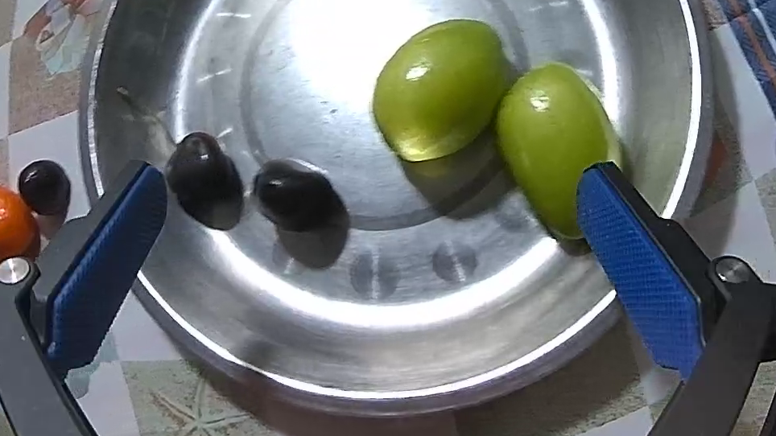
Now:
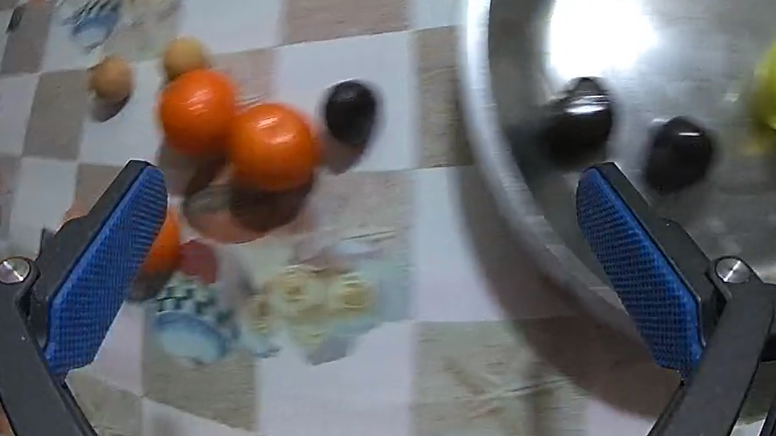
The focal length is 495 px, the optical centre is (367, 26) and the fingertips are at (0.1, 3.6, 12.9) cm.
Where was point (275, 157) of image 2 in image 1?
out of view
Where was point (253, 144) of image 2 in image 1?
out of view
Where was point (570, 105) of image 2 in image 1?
[177, 163]
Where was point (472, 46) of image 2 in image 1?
[88, 122]
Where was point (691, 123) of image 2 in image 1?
[287, 168]
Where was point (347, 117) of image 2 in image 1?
[42, 192]
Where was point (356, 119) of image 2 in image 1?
[50, 193]
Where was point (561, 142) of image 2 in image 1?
[182, 198]
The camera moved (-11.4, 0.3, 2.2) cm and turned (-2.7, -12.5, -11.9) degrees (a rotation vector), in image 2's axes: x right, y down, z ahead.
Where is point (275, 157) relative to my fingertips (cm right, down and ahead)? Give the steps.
Same point in image 1: out of view, so can't triangulate
Depth ~ 18.4 cm
Right of the camera ~ -3.6 cm
Down from the camera ~ 5.1 cm
From the fingertips = (right, down, depth) - fingertips = (-3.6, 5.1, 18.4) - (0.1, 3.6, 12.9) = (-3.7, 1.5, 5.5) cm
Between the fingers? no
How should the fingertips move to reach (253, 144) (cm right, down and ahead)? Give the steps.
Same point in image 1: out of view, so can't triangulate
Depth ~ 18.5 cm
Right of the camera ~ -4.5 cm
Down from the camera ~ 4.6 cm
From the fingertips = (right, down, depth) - fingertips = (-4.5, 4.6, 18.5) - (0.1, 3.6, 12.9) = (-4.6, 1.0, 5.6) cm
Between the fingers? no
